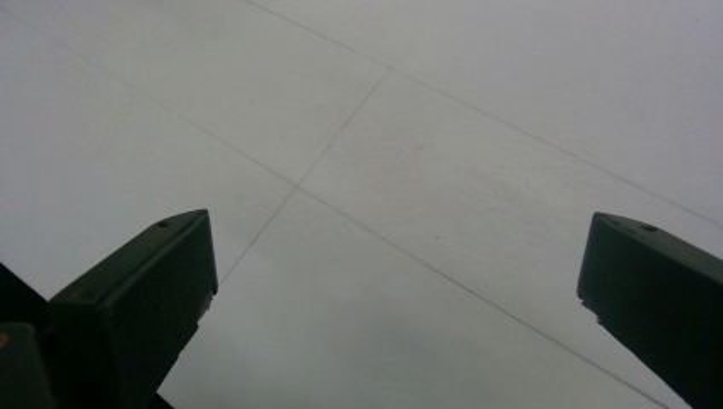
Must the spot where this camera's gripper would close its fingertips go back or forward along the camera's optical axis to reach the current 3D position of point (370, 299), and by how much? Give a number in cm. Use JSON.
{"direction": "forward", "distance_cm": 5.7}

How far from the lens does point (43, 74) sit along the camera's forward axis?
0.22 metres

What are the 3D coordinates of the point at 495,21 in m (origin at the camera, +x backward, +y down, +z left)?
(-0.235, -0.118, -0.086)

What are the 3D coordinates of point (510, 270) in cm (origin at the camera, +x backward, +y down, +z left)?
(-17.4, 3.0, -7.1)

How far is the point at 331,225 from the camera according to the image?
7.23 inches

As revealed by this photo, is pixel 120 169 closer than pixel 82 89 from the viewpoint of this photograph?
Yes

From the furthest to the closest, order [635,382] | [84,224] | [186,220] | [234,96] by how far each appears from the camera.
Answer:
[234,96] → [84,224] → [635,382] → [186,220]

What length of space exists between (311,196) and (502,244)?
0.10 meters

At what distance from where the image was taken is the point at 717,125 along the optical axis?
20.2cm

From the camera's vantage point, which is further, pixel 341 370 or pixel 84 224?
pixel 84 224

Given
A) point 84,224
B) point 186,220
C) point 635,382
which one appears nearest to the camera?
point 186,220

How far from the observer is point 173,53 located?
229mm

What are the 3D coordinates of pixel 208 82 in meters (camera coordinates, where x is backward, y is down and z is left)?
(-0.219, -0.073, 0.090)

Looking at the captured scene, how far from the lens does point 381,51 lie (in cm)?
22.6

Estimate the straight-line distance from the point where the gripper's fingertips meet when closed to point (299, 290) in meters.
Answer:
0.08

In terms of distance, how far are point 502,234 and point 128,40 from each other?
0.25 metres

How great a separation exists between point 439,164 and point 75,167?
0.20 meters

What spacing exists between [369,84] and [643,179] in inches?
6.11

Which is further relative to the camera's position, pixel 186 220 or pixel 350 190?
pixel 350 190

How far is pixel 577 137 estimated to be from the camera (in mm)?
201

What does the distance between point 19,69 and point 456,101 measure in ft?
0.87

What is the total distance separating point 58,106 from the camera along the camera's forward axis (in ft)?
0.70

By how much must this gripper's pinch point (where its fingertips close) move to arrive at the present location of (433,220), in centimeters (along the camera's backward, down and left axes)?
(-7.1, -0.1, -2.8)

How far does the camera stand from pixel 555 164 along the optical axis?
0.19 meters

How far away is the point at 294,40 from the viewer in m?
0.23

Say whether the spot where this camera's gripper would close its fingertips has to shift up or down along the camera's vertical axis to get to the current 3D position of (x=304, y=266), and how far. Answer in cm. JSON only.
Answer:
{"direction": "down", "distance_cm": 2.1}

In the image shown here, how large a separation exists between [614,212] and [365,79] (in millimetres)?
150
